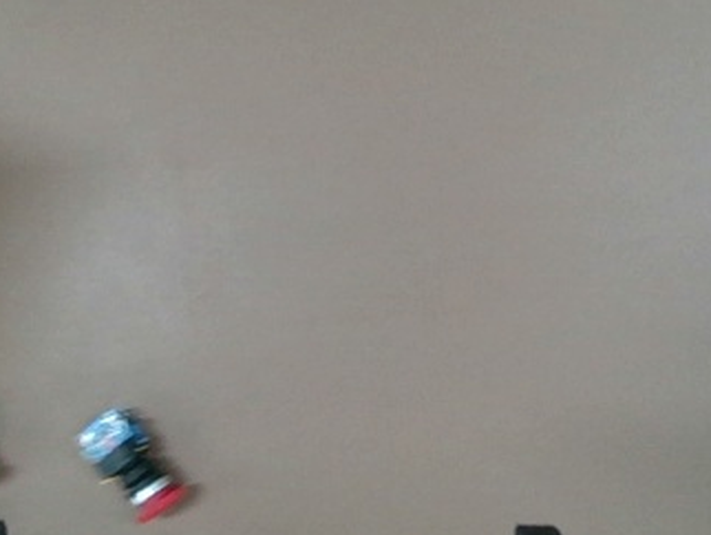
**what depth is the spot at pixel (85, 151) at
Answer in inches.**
About 24.3 in.

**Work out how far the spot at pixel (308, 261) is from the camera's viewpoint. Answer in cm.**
I'd say 59.9 cm.

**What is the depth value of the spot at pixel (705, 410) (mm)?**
Looks like 573 mm.

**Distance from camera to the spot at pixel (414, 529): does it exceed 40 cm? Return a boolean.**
true

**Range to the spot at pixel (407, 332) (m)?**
I'd say 0.592 m.

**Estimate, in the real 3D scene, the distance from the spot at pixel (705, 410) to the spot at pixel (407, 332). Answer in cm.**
Somewhere around 20.1 cm.

